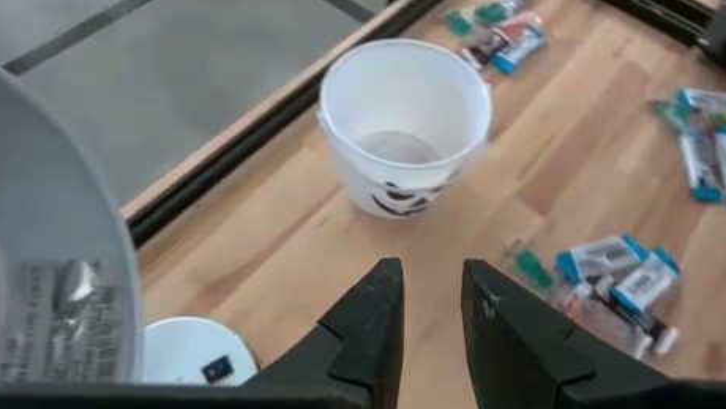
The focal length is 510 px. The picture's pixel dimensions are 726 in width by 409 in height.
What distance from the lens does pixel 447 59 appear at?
0.471m

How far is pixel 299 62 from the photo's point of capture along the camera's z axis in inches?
72.70

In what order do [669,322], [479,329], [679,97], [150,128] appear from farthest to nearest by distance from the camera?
[150,128], [679,97], [669,322], [479,329]

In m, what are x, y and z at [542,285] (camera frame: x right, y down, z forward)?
(0.170, 0.076, 0.477)

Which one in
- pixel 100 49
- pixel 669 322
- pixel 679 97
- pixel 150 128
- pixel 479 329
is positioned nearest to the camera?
pixel 479 329

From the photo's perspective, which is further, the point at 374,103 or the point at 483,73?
the point at 483,73

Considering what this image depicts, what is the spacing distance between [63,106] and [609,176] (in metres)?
1.714

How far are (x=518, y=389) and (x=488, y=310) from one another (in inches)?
0.58

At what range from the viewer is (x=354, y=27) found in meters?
1.956

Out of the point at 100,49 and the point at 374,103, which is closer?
the point at 374,103

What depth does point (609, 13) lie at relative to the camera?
697 millimetres

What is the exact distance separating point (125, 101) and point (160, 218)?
1.412 metres

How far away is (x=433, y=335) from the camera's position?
0.453m

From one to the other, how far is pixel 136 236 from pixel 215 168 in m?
0.097

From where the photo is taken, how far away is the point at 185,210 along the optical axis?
0.504m

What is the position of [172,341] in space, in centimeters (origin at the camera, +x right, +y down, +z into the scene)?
(-14.9, 10.8, 41.1)

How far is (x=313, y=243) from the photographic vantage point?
0.493 m

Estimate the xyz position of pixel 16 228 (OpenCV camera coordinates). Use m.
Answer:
(-0.122, 0.008, 0.186)

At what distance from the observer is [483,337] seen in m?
0.086

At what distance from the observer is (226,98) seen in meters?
1.742

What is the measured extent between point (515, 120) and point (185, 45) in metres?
1.594

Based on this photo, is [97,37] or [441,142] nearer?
[441,142]

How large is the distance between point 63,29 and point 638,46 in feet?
6.371
